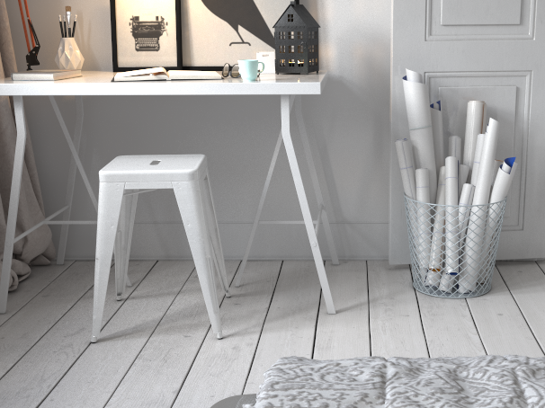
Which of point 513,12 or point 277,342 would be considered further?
point 513,12

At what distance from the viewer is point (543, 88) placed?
300cm

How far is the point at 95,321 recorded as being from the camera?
2.50m

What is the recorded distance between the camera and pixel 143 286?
120 inches

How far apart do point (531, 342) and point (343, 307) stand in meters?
0.66

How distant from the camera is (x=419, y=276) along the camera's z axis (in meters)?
3.05

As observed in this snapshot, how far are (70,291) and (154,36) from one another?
100 cm

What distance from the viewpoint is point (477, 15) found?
9.61ft

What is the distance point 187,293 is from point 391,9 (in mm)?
1280

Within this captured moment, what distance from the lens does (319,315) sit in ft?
8.77

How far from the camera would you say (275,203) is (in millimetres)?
3281

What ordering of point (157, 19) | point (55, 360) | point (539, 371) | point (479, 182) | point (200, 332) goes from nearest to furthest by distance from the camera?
point (539, 371) → point (55, 360) → point (200, 332) → point (479, 182) → point (157, 19)

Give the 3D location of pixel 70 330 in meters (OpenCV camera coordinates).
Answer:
(-0.65, 0.41, 2.63)

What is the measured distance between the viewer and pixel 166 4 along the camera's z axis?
3055 millimetres

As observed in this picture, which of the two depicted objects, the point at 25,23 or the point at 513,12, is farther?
the point at 25,23

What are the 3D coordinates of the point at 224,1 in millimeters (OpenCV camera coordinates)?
(-176, -757, 3055)

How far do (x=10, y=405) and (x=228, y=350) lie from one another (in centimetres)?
63

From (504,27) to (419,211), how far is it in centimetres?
79

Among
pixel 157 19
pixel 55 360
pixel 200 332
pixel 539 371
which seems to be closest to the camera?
pixel 539 371

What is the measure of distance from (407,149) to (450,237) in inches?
13.9

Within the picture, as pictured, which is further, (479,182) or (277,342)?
(479,182)

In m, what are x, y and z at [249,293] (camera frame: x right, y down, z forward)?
(-0.08, 0.33, 2.93)

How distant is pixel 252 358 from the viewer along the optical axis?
7.72ft
